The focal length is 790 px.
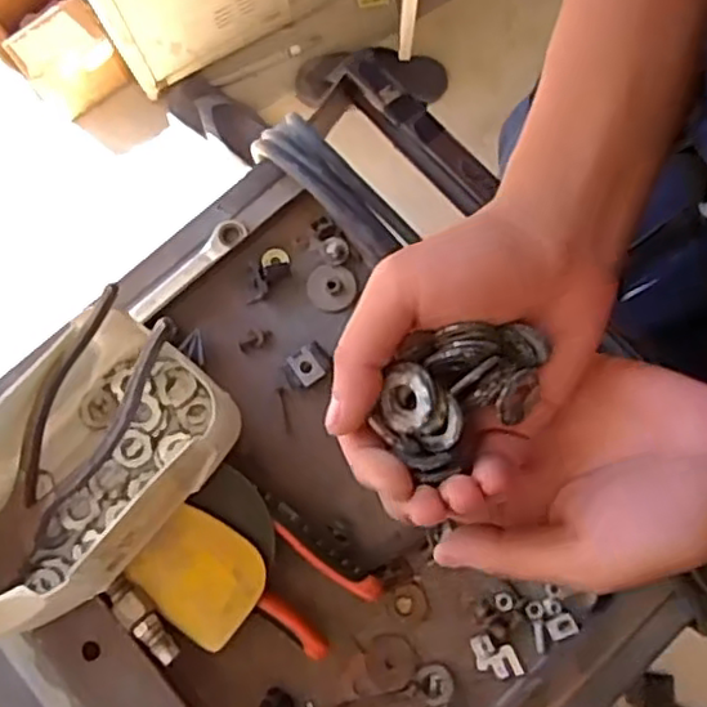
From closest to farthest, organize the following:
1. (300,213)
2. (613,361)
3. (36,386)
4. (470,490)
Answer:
(470,490) < (613,361) < (36,386) < (300,213)

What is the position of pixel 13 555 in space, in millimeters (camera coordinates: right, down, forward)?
(-175, 103, 414)

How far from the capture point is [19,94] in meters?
1.44

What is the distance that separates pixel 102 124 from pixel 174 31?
27.7cm

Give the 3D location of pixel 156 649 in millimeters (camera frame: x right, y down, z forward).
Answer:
(-106, 158, 437)

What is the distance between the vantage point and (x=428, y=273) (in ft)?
0.95

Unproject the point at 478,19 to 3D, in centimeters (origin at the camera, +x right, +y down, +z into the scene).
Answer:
(25.3, -67.6, 155.9)

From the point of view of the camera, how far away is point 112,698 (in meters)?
0.44

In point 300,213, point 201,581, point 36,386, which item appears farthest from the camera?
point 300,213

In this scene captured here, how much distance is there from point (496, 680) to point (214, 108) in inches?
47.19

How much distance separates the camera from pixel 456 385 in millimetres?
299

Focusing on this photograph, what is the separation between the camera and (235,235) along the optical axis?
0.51 meters

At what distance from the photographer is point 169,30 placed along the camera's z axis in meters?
1.30

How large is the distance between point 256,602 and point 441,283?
0.24m

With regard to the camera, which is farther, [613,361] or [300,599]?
[300,599]

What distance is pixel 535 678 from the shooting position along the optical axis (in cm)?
46.3

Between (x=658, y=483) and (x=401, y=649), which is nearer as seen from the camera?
(x=658, y=483)

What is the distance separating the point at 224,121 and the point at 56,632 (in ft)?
3.76

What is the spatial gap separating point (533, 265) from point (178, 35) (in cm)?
121.2

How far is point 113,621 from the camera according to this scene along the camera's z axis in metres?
0.44

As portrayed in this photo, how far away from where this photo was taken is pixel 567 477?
1.076 feet

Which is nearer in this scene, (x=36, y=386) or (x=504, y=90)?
(x=36, y=386)

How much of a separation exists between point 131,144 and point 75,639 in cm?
122.4
